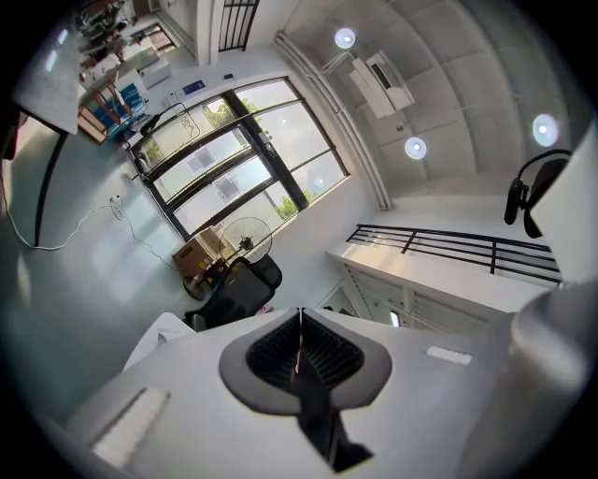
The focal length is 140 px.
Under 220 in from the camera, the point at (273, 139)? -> Yes
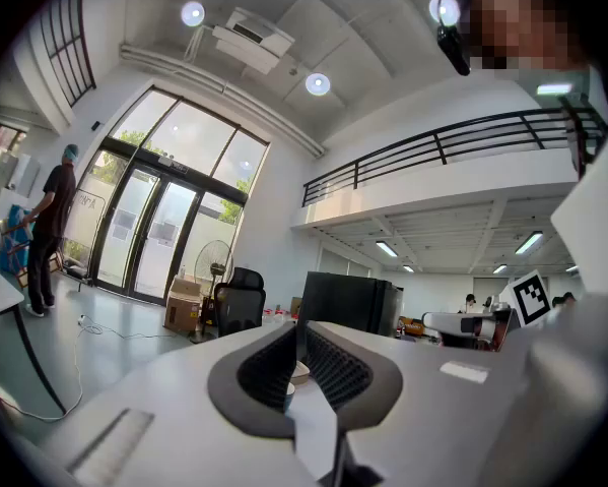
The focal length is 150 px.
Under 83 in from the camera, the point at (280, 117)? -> No
